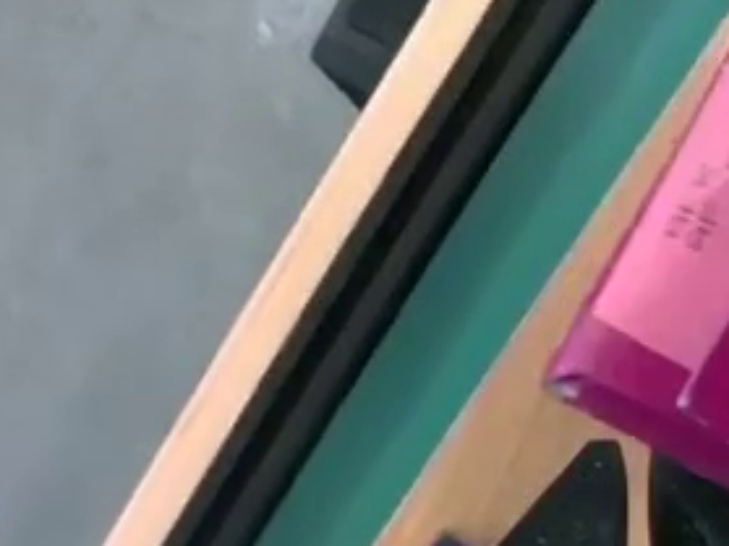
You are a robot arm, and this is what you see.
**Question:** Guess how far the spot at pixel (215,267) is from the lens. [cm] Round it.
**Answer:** I'd say 118 cm.

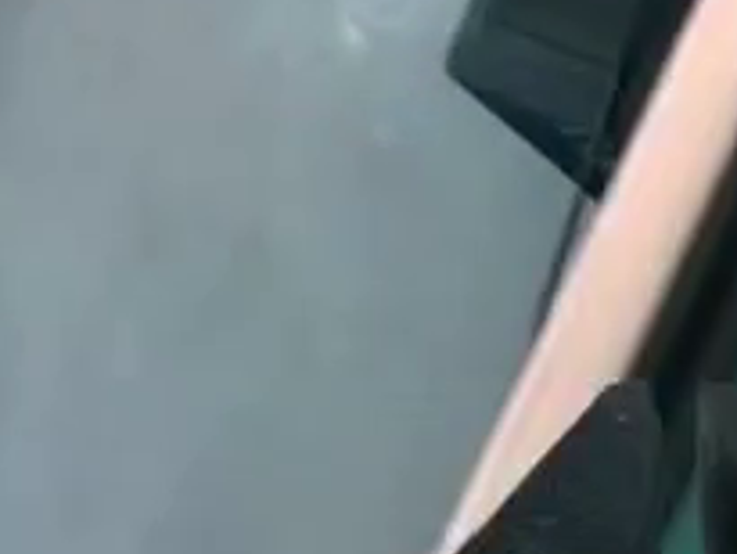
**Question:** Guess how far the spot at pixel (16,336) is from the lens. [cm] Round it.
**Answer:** I'd say 135 cm.

